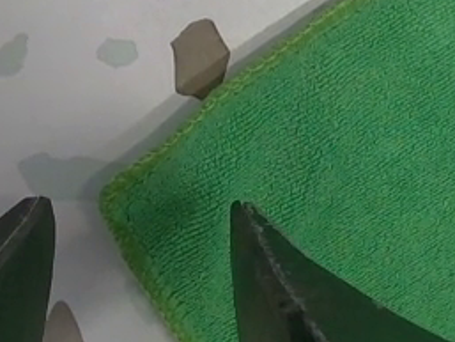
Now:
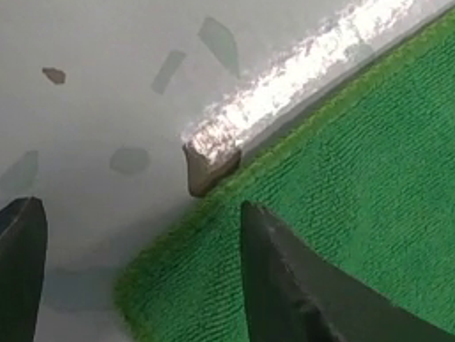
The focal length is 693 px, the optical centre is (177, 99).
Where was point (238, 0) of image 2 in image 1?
out of view
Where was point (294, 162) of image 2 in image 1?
[282, 67]
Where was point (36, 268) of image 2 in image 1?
on the gripper
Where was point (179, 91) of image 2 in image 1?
out of view
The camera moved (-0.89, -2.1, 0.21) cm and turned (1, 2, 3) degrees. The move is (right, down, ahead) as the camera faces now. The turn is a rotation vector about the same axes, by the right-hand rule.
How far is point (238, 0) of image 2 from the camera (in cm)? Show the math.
Same point in image 1: out of view, so can't triangulate
Depth ≈ 15.7 cm
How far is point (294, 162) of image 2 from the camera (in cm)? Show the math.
Same point in image 1: (282, 67)
Lens distortion: small
Corrected for the turn = (282, 67) rotated by (-1, -2, -3) degrees = (256, 74)
Disparity in y = 74 − 162 = -88 px
Pixels from centre = 74 − 99 = -25 px
Depth = (focal length × move down − pixels from centre × move ahead) ÷ disparity = (693 × (-2.1) − (-25) × 0.21) ÷ (-88) = (-1455.3 − (-5.25)) ÷ (-88) = -1450.05 ÷ (-88) = 16.5 cm
